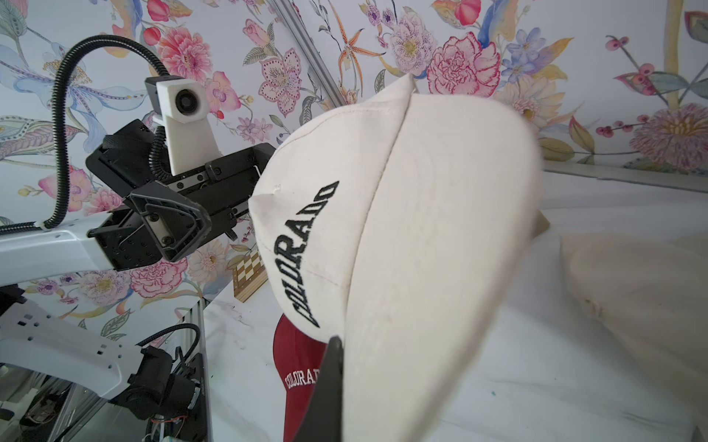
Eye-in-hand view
the depth at pixel (630, 33), in cm? Just the number.

29.1

What's the spatial distance between pixel (173, 104) and pixel (338, 67), in cm? Just the number.

62.1

So is pixel (345, 404) further from the camera than 10 centimeters, would you say?

no

From the camera, how far is pixel (165, 221), in cm? Just the number.

20.2

